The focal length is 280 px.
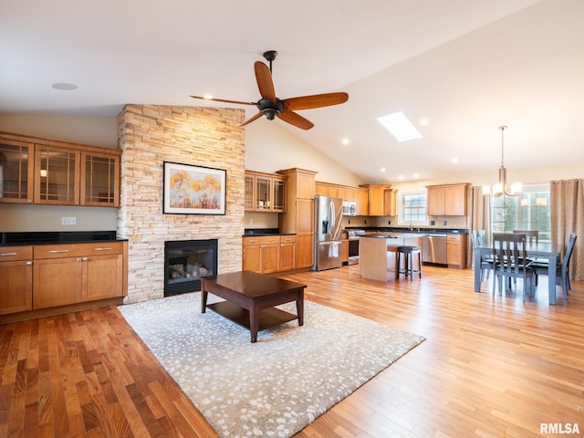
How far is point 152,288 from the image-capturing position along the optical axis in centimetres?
450

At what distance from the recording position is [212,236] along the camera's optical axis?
521 cm

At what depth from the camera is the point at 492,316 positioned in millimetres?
3742

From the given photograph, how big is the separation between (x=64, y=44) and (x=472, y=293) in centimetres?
633

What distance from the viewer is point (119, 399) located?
6.51 ft

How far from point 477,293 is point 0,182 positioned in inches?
285

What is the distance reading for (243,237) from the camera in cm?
569

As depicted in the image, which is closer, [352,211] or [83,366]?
[83,366]

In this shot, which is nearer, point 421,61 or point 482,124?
point 421,61

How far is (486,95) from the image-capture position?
466cm

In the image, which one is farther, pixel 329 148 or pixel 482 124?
pixel 329 148

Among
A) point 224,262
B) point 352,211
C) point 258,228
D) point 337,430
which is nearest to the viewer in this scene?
point 337,430

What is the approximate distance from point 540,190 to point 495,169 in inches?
41.5

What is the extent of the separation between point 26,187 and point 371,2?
456 cm

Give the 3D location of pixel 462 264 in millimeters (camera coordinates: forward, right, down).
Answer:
(7578, 4554, 1209)

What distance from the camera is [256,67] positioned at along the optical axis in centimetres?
244

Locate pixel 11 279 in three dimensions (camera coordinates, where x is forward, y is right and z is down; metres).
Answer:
(3.38, -3.35, 0.72)

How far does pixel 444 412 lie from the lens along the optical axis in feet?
6.06

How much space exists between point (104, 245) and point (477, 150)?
7526 mm

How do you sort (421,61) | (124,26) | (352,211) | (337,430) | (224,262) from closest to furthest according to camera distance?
(337,430)
(124,26)
(421,61)
(224,262)
(352,211)

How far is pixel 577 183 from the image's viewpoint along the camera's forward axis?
6.18m

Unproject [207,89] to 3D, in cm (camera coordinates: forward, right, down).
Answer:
(403, -120, -184)

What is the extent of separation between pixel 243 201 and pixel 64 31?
3689mm
